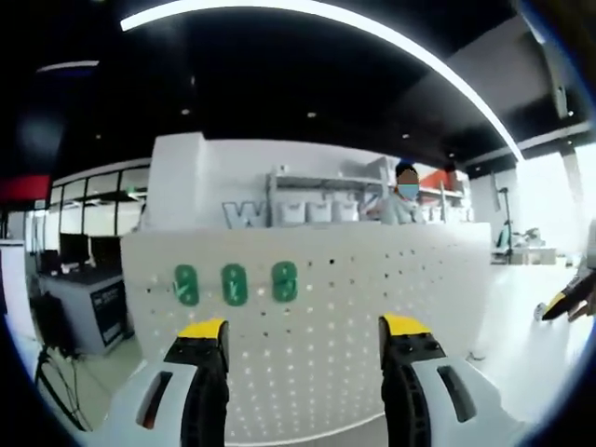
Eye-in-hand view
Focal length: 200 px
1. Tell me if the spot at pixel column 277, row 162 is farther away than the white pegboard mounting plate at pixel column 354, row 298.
yes
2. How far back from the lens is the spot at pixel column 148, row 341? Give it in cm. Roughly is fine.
15 cm
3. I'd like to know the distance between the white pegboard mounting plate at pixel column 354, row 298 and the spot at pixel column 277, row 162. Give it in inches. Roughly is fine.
107 in
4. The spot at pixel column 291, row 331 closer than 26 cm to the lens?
yes
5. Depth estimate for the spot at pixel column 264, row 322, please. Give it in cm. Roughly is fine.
19 cm
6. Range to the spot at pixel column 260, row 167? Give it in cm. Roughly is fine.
265 cm
